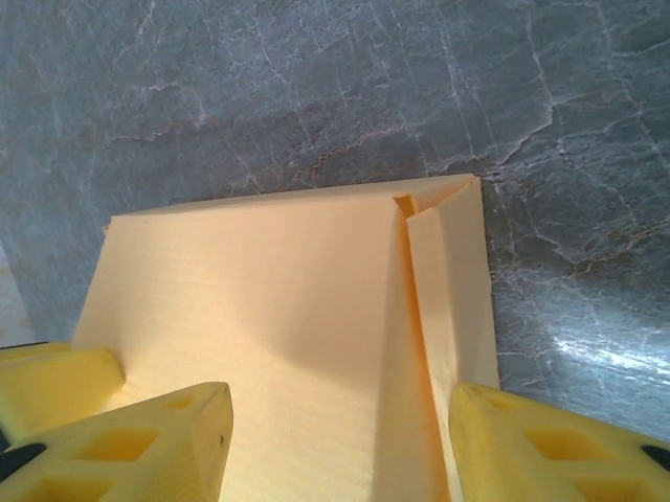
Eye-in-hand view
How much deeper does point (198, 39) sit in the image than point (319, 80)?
about 0.029m
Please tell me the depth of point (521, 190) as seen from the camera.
about 0.111m
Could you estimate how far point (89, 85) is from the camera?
about 0.231m
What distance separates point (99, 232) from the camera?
about 0.284m
